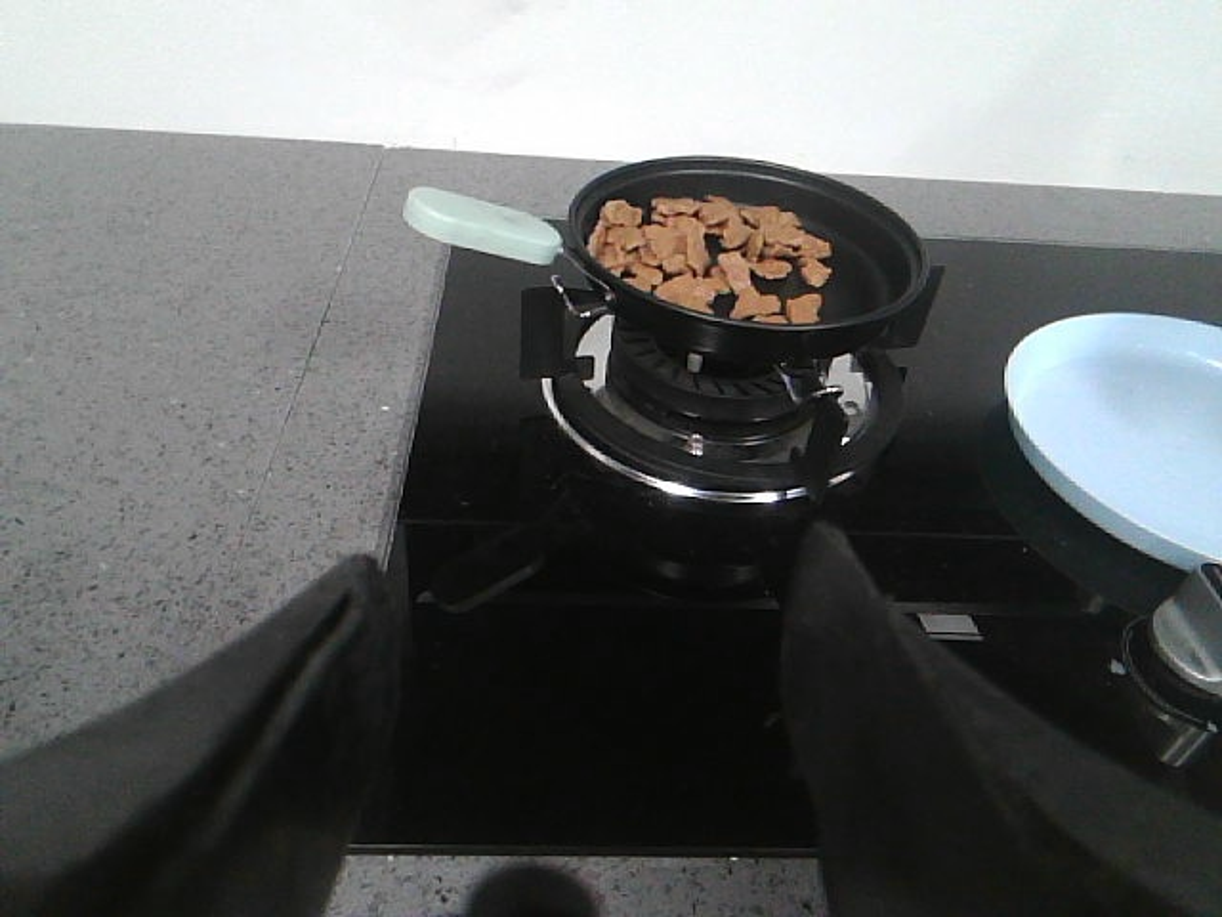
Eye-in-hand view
viewer distance to the pale mint handle (metres) = 0.351
physical length of the pale mint handle (metres) = 0.063
